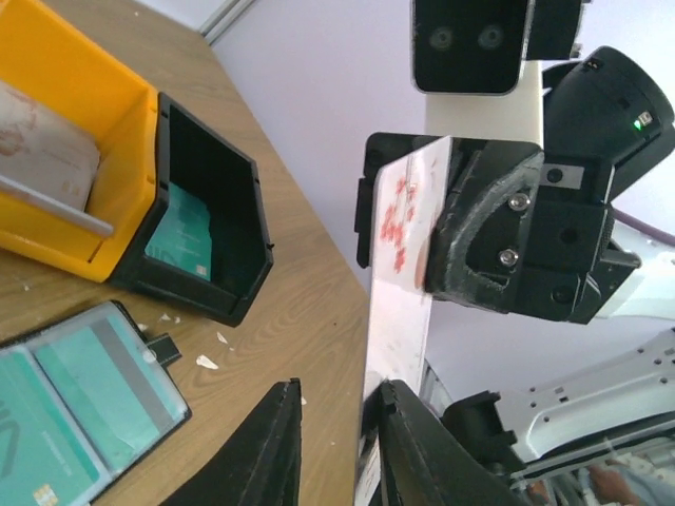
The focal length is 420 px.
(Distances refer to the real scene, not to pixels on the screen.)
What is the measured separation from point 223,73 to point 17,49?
0.47 metres

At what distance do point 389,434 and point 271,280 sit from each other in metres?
0.43

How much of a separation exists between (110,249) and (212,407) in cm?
14.8

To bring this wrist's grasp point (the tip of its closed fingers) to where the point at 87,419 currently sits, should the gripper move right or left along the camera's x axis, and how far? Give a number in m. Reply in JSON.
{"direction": "left", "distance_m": 0.145}

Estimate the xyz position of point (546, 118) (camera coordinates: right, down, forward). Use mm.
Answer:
(117, -77, 227)

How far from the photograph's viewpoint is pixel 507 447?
41.5cm

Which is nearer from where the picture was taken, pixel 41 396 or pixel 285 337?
pixel 41 396

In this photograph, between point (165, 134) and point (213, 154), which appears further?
point (213, 154)

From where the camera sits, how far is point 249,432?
0.07 m

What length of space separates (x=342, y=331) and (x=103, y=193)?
14.49 inches

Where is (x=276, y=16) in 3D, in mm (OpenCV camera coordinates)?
(-106, -433, 736)

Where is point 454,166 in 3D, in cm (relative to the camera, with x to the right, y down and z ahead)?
(4.1, -3.1, 14.2)

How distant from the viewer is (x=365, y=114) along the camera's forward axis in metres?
0.72

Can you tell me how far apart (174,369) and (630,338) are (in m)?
0.69

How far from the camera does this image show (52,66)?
1.029 feet

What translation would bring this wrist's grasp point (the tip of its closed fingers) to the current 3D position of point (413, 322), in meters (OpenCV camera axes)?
(0.019, -0.018, 0.012)

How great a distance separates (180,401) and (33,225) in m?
0.15

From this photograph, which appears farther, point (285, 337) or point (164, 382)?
point (285, 337)

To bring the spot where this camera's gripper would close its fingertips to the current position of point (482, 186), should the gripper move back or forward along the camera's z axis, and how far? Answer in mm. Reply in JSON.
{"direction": "forward", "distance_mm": 33}

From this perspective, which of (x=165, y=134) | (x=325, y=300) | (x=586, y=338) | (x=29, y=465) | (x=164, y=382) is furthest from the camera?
(x=586, y=338)

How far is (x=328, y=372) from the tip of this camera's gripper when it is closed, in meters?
0.42

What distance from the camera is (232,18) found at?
751 millimetres

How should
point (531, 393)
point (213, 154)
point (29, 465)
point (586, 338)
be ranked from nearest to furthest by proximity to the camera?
1. point (29, 465)
2. point (213, 154)
3. point (531, 393)
4. point (586, 338)

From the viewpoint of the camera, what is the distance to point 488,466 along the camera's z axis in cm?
42.0

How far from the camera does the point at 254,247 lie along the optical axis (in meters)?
0.39

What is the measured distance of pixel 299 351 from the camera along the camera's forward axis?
474mm

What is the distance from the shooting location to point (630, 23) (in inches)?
21.91
